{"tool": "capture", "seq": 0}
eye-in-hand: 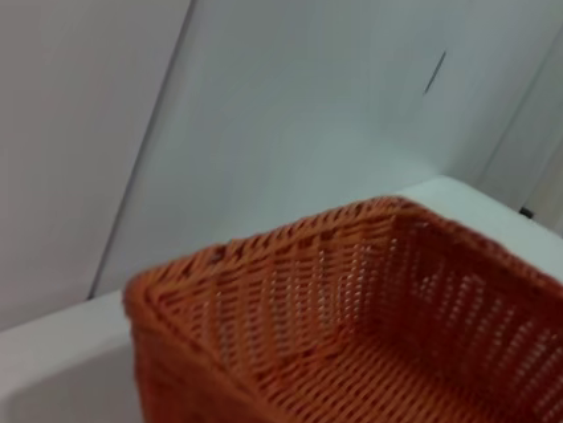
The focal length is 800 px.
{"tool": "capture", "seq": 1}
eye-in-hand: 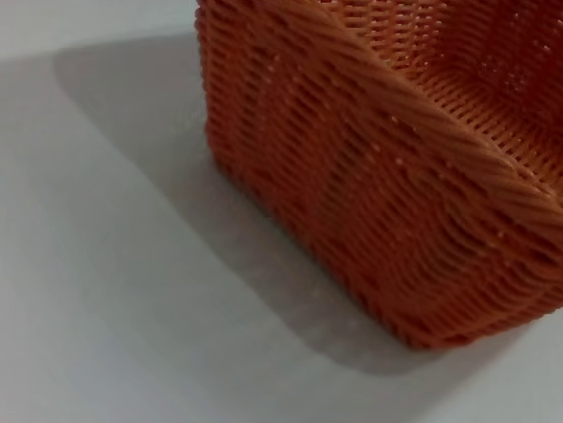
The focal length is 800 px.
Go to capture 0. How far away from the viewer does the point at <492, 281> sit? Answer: 50.7 cm
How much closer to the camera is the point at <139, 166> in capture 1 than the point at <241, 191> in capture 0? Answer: 24.2 cm
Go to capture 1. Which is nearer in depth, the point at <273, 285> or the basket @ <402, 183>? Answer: the basket @ <402, 183>
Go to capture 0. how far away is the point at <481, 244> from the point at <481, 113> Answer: 43.8 cm
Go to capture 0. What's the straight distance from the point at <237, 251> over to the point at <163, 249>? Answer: 11.5 cm
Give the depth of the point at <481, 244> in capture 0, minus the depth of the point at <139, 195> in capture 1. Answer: 21.9 cm
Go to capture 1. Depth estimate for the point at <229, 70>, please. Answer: 28.7 cm
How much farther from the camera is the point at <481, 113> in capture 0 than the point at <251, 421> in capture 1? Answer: 67.9 cm
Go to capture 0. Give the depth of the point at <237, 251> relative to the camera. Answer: 40.5 cm
